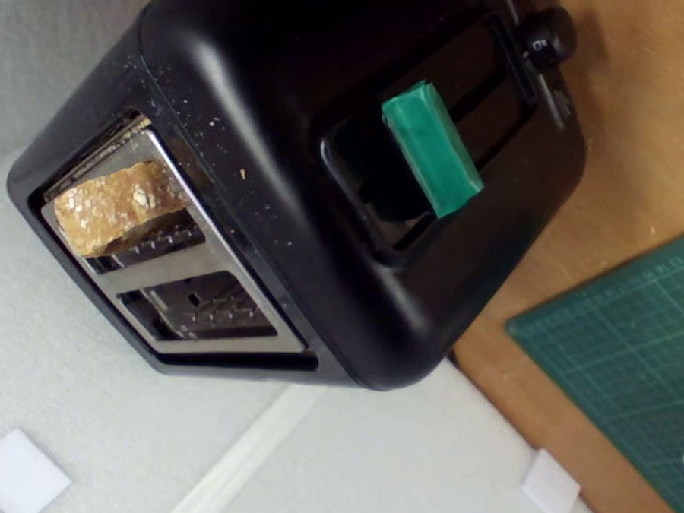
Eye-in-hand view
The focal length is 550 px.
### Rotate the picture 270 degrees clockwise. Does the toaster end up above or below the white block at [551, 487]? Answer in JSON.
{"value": "below"}

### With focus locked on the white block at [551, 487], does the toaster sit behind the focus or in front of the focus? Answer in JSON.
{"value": "in front of the focus"}

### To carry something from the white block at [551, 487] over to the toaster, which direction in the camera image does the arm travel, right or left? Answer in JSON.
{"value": "left"}

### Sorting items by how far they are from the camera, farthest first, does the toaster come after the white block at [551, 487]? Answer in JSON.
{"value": "yes"}

